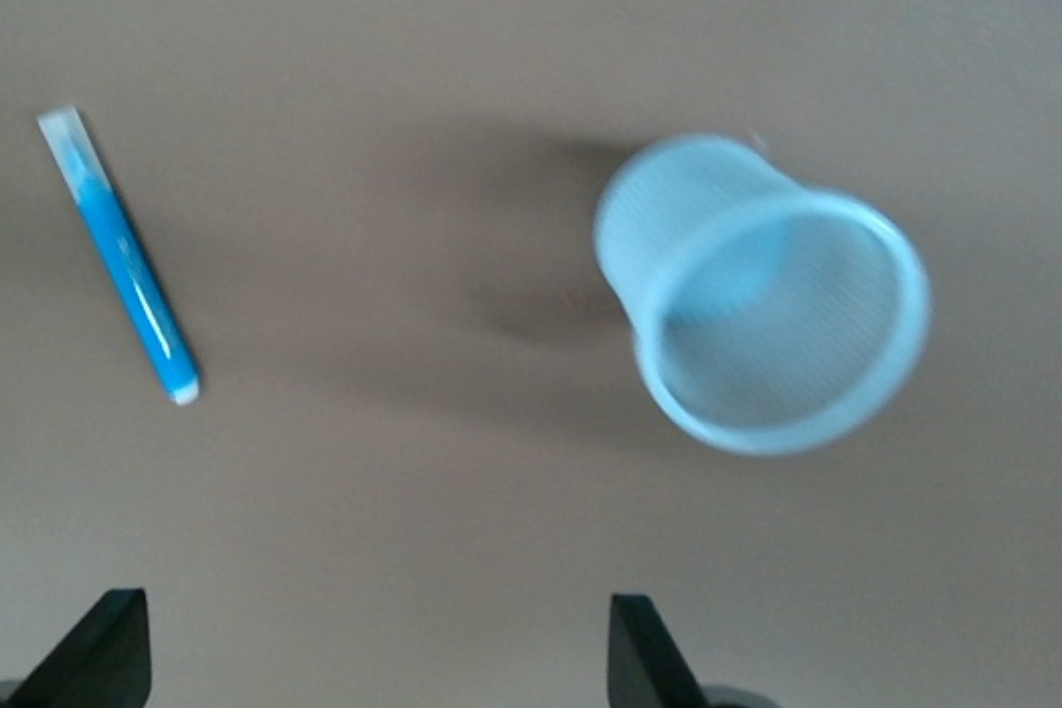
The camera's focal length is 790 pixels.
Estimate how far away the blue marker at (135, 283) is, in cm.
33.6
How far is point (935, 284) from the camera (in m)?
0.347
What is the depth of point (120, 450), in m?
0.382
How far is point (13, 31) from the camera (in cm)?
30.1
